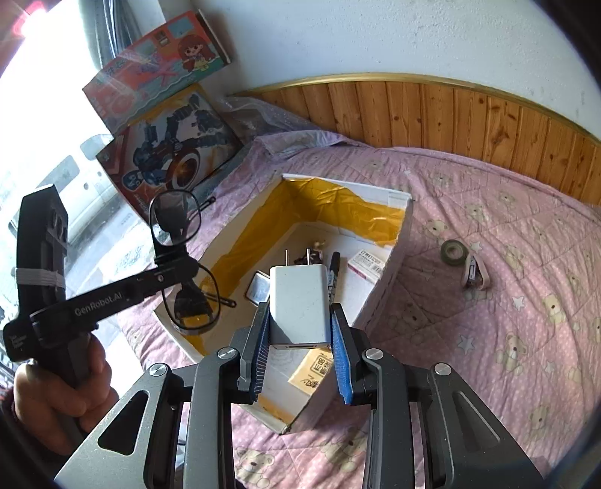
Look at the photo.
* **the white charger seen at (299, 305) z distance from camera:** 111 millimetres
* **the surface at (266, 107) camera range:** 679 millimetres
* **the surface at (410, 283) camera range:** 321 millimetres
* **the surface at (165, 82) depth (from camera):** 543 millimetres
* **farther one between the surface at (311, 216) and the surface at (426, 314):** the surface at (311, 216)
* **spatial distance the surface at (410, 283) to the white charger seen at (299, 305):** 272 millimetres
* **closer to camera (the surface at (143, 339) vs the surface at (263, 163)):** the surface at (143, 339)
